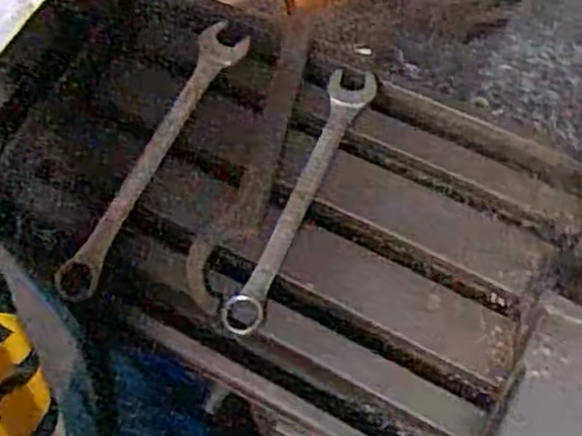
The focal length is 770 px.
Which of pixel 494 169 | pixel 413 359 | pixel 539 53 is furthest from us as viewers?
pixel 539 53

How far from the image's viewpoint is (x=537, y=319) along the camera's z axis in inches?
15.98

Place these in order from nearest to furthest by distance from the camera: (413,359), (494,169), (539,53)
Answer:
1. (413,359)
2. (494,169)
3. (539,53)

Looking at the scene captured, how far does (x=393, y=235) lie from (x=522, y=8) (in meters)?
0.376

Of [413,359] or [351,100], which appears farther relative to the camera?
[351,100]

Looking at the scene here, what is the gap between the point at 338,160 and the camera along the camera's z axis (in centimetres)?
57.6

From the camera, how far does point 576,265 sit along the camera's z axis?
51.7cm

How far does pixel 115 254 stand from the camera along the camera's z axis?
1.802 ft

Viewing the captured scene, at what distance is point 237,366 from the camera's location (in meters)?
0.522

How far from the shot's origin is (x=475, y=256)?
534 millimetres

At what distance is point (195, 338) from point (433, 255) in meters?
0.176

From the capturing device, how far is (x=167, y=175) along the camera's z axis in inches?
22.81

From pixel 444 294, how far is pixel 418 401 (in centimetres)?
7.6

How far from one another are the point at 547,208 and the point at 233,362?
245 millimetres

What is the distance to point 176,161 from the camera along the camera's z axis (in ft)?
1.917

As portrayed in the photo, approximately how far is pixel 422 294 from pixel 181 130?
0.222m

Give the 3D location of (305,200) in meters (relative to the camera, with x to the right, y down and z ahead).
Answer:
(0.011, -0.013, 0.565)

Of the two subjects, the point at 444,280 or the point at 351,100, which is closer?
the point at 444,280

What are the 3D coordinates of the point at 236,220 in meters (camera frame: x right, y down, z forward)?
(-0.039, 0.002, 0.563)

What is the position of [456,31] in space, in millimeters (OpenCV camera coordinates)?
(178, -201, 819)

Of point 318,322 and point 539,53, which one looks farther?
point 539,53

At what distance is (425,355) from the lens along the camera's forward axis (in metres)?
0.509
